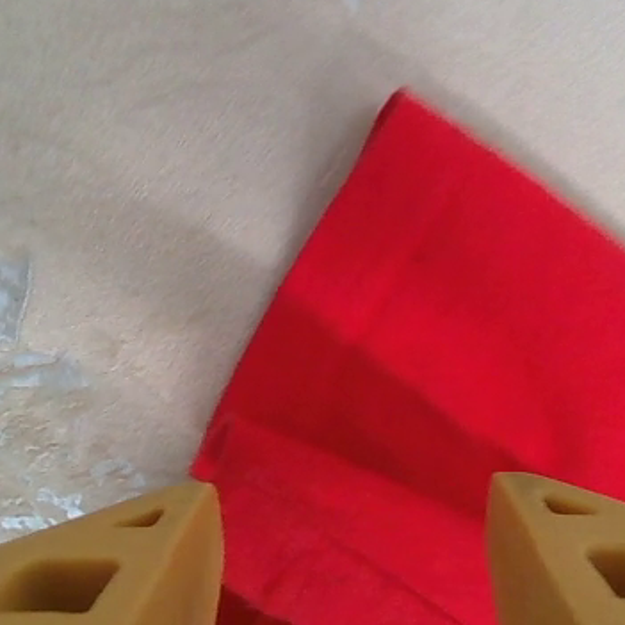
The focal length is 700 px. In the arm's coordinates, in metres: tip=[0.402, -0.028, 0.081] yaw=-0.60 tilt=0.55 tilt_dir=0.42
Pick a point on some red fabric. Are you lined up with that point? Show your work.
Red fabric: pixel (458, 333)
Where the gripper would land: (261, 409)
Offset right in the picture ~ 0.046 m
Offset up in the picture ~ 0.016 m
Picture right, in the arm's axes = (cos(yaw), sin(yaw)) = (cos(-0.60), sin(-0.60)) = (0.825, -0.565)
Picture up, in the arm's axes = (-sin(yaw), cos(yaw)) = (0.565, 0.825)
Move = offset right * picture right + offset up * picture up = 0.046 * (0.825, -0.565) + 0.016 * (0.565, 0.825) = (0.047, -0.013) m
Target = tip + move = (0.402, -0.028) + (0.047, -0.013) = (0.449, -0.041) m
Distance to move = sqrt(0.047**2 + (-0.013)**2) = 0.049 m
Lined up (within 0.02 m)? 0.049 >= 0.02, so no
